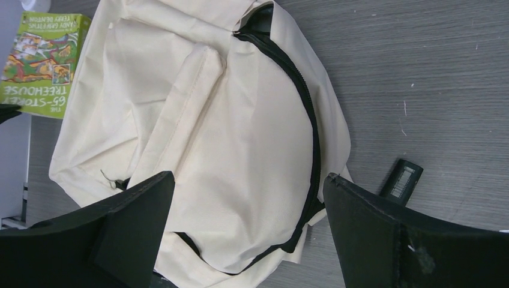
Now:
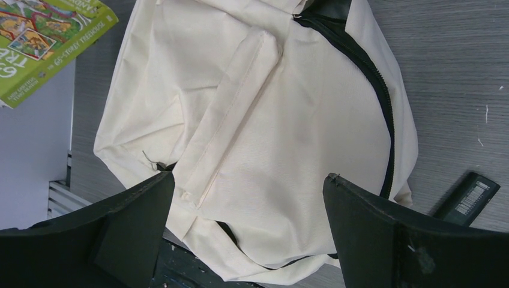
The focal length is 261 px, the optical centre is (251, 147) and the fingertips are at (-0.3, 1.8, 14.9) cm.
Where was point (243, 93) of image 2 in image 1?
[191, 102]
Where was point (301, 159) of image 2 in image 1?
[246, 158]
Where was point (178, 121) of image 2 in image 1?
[132, 136]
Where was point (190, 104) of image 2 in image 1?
[143, 116]
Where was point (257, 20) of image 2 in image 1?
[203, 38]
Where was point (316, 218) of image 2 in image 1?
[261, 209]
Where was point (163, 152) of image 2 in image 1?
[121, 169]
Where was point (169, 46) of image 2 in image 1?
[121, 65]
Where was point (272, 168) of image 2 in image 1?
[223, 171]
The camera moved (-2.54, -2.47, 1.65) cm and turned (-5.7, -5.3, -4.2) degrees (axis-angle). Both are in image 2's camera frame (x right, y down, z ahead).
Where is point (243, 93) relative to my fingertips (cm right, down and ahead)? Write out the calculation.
Match in image 1: (191, 102)
Lens distortion: small
With the camera's turn undone = (191, 102) rotated by (5.7, 5.3, 4.2) degrees = (219, 72)
Parallax in x = 219 - 243 = -24 px
Pixels from centre = 219 - 251 = -32 px
Depth = (focal length * move right - pixels from centre * move ahead) / parallax = (261 * (-2.54) - (-32) * 1.65) / (-24) = (-662.94 - (-52.8)) / (-24) = -610.14 / (-24) = 25.4 cm
Right of the camera = (x - centre x) * depth / focal length = (243 - 251) * 25.4 / 261 = -0.8 cm
Down from the camera = (y - centre y) * depth / focal length = (93 - 147) * 25.4 / 261 = -5.3 cm
Offset = (right, down, depth) - fingertips = (-0.8, -5.3, 25.4) - (-0.3, 1.8, 14.9) = (-0.5, -7.1, 10.5) cm
Would the fingertips close on that exact spot? no
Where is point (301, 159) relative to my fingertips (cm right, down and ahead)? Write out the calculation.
Match in image 1: (246, 158)
Lens distortion: small
With the camera's turn undone = (246, 158) rotated by (5.7, 5.3, 4.2) degrees = (270, 133)
Parallax in x = 270 - 301 = -31 px
Pixels from centre = 270 - 251 = 19 px
Depth = (focal length * move right - pixels from centre * move ahead) / parallax = (261 * (-2.54) - 19 * 1.65) / (-31) = (-662.94 - 31.35) / (-31) = -694.29 / (-31) = 22.4 cm
Right of the camera = (x - centre x) * depth / focal length = (301 - 251) * 22.4 / 261 = 4.3 cm
Down from the camera = (y - centre y) * depth / focal length = (159 - 147) * 22.4 / 261 = 1.0 cm
Offset = (right, down, depth) - fingertips = (4.3, 1.0, 22.4) - (-0.3, 1.8, 14.9) = (4.6, -0.8, 7.5) cm
Would the fingertips close on that exact spot? no
